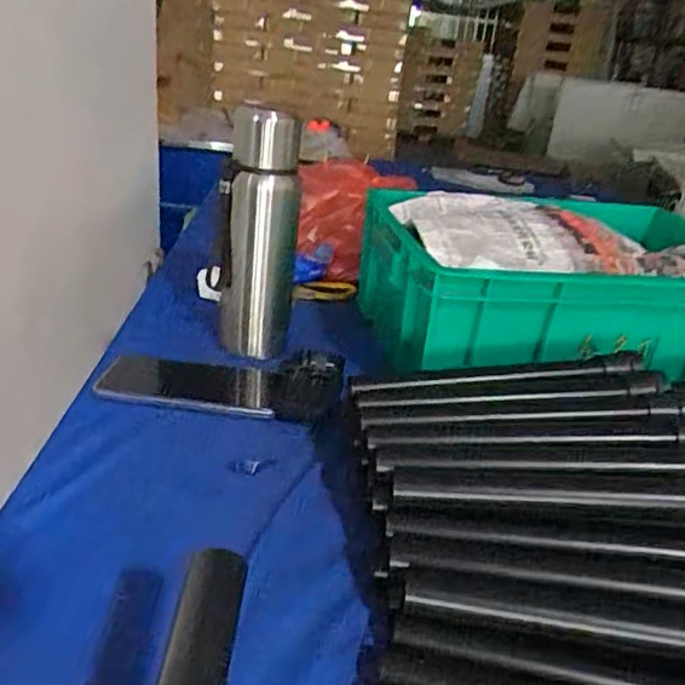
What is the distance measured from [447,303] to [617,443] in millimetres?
173

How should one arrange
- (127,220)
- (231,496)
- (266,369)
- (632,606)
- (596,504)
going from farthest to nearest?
1. (127,220)
2. (266,369)
3. (231,496)
4. (596,504)
5. (632,606)

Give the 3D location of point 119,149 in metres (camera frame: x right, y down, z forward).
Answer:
(-0.383, -0.331, 1.154)

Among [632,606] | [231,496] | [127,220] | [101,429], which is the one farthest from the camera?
[127,220]

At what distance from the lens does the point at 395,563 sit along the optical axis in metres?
0.395

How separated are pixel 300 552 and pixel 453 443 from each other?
126 millimetres

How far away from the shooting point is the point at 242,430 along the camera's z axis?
0.566 metres

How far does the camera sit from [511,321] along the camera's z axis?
1.947 feet

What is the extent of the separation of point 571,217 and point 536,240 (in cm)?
7.9

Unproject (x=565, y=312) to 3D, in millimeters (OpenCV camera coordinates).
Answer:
(198, -26, 597)

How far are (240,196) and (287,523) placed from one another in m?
0.307

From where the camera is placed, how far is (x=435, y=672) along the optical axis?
1.168 ft

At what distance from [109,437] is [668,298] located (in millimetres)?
498

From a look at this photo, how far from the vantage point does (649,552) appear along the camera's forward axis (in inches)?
15.88

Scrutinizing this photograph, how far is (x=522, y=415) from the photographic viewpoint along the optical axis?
49.4 centimetres

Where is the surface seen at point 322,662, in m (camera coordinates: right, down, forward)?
(-0.011, 0.173, 0.363)

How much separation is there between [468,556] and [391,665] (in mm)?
80

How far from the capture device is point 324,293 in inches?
34.02

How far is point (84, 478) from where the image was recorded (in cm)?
49.0

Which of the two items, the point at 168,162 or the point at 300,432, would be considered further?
the point at 168,162

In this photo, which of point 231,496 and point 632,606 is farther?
point 231,496

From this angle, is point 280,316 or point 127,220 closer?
point 280,316

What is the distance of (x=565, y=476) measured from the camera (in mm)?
429
